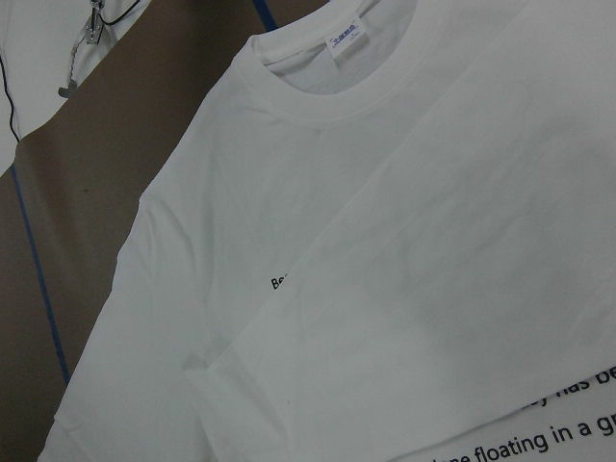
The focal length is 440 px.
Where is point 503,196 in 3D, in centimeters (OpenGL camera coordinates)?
(12.1, 2.0, -27.6)

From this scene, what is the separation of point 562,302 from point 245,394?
0.244 meters

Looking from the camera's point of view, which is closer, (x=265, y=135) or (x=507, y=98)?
(x=507, y=98)

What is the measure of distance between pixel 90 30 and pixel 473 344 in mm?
644

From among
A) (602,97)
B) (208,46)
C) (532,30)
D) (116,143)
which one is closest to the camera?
(602,97)

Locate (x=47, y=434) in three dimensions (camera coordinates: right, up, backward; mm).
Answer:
(-299, -235, -507)

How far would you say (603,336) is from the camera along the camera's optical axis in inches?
9.66

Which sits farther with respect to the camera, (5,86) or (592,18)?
(5,86)

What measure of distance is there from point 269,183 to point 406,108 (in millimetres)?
124

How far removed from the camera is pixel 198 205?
0.407 m

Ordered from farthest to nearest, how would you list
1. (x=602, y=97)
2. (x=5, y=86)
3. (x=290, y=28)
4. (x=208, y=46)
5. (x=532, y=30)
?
(x=5, y=86)
(x=208, y=46)
(x=290, y=28)
(x=532, y=30)
(x=602, y=97)

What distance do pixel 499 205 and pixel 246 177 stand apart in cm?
20.2

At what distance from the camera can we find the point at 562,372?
254mm

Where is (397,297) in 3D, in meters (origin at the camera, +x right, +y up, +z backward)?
(0.061, -0.047, -0.306)

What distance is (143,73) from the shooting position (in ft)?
1.488

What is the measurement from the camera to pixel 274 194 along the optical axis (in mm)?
365

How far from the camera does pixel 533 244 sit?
0.873ft

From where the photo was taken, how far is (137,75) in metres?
0.459

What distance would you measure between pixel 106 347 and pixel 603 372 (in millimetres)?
434

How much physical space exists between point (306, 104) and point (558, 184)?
0.622 feet

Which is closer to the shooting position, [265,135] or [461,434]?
[461,434]

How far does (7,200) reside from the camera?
57.7 centimetres

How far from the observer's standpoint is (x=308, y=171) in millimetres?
350
